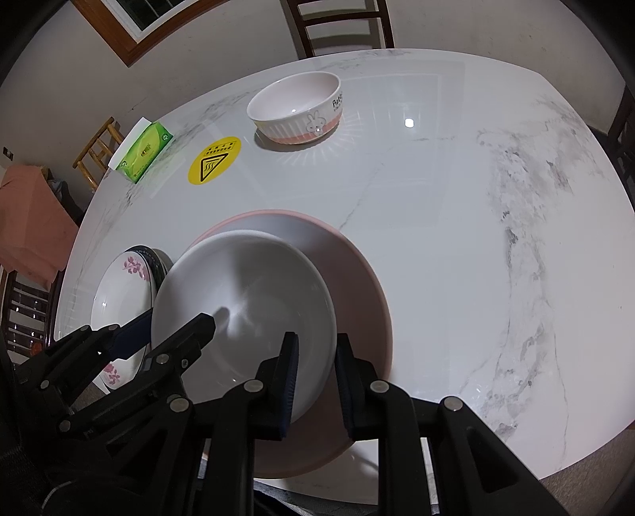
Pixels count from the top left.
I'm trying to tell which is farther from the camera, pixel 107,291 or pixel 321,261. pixel 107,291
Find the depth of pixel 117,190. I need it in centimetres. Digits only. 43.3
What is the depth value of pixel 493,276? I need it in centimetres. Digits only. 16.2
